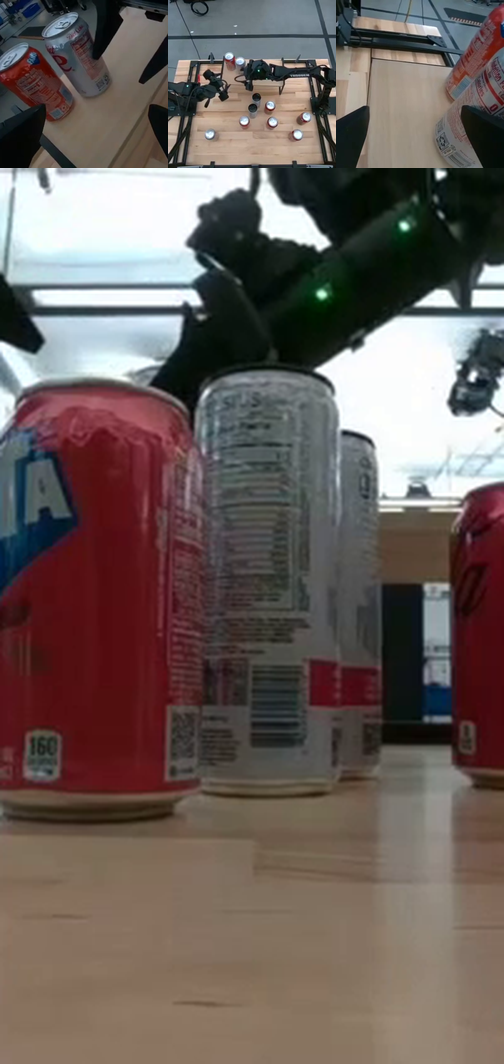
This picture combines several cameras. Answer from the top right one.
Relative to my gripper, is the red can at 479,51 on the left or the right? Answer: right
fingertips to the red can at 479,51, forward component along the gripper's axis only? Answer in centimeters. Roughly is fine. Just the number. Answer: 6
